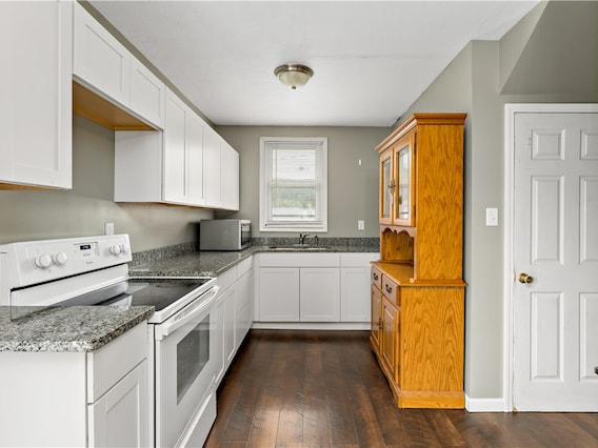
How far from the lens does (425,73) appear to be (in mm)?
2905

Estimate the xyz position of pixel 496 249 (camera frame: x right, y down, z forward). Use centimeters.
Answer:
(128, 17, 235)

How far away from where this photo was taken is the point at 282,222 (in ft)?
15.2

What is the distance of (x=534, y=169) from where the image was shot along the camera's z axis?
2328 millimetres

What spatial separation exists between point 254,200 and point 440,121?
2725 mm

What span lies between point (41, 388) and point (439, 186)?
7.41 ft

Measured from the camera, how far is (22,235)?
157 cm

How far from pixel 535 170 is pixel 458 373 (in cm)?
142

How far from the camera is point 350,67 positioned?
110 inches

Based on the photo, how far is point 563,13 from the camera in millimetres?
1964

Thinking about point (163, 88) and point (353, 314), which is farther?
point (353, 314)

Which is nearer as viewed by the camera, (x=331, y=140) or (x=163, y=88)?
(x=163, y=88)

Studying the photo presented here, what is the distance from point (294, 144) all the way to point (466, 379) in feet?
10.6

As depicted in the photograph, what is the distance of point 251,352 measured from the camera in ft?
11.1

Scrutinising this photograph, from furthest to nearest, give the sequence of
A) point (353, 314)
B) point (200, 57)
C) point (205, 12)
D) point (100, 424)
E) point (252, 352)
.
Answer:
point (353, 314) > point (252, 352) > point (200, 57) > point (205, 12) > point (100, 424)

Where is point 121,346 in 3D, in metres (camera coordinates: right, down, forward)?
(-0.60, 0.41, 1.23)

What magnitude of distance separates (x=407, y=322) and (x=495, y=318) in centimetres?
56

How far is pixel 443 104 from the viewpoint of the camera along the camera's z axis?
2.83 meters

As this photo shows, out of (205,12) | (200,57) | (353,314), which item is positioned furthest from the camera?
(353,314)

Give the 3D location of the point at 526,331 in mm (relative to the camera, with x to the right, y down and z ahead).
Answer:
(1482, 701, 2358)

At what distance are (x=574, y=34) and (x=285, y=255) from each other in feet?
9.77

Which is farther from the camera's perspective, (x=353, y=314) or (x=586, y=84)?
(x=353, y=314)

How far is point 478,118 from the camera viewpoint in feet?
7.68
